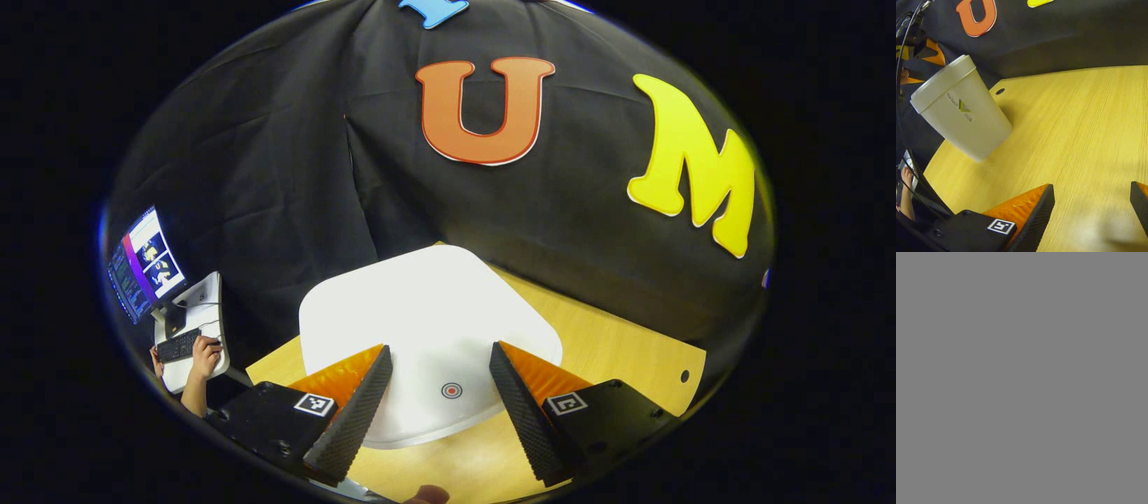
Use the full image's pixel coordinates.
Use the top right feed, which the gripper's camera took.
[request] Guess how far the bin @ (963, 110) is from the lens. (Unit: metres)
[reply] 0.400m or so.
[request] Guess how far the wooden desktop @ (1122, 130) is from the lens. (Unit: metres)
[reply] 0.302m or so.
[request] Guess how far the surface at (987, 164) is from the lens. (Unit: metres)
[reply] 0.467m or so.
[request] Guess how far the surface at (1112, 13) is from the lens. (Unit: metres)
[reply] 0.308m or so.
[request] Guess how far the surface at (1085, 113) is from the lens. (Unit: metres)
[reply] 0.404m or so.
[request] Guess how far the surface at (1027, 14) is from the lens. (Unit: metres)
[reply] 0.468m or so.
